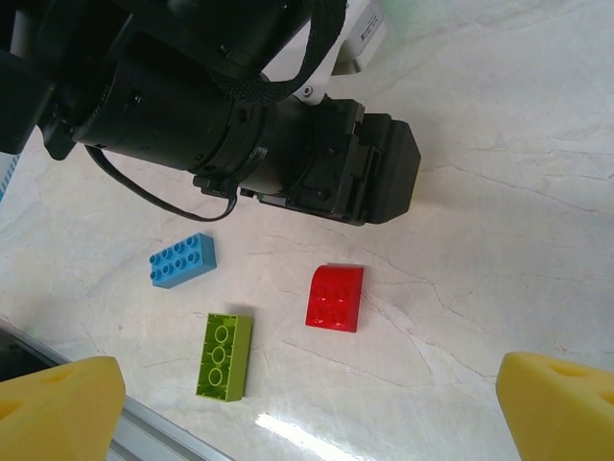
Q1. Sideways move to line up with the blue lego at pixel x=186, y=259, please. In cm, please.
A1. Left 10.8cm.

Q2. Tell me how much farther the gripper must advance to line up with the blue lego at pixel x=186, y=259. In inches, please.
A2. Around 9.0in.

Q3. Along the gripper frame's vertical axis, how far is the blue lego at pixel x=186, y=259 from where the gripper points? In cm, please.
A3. Down 10.2cm.

